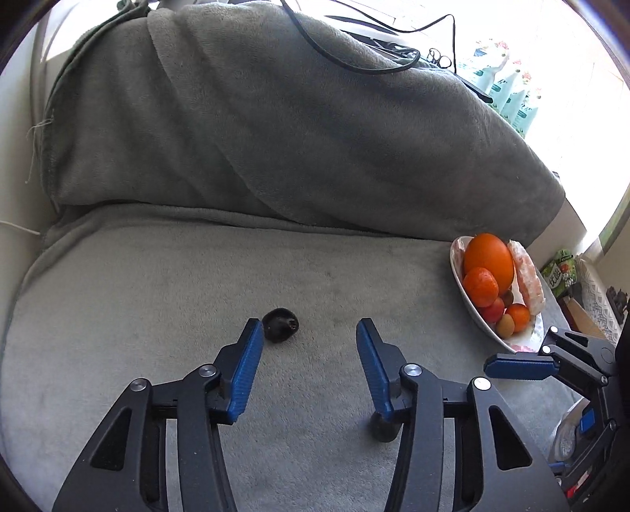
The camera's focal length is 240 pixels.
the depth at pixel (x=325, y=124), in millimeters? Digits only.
157
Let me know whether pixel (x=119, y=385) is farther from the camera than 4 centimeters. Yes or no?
yes
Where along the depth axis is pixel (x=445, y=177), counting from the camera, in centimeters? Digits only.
21.3
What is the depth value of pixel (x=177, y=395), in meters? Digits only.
0.066
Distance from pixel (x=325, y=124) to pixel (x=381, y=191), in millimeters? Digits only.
92
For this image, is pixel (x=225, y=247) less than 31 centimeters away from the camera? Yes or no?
yes
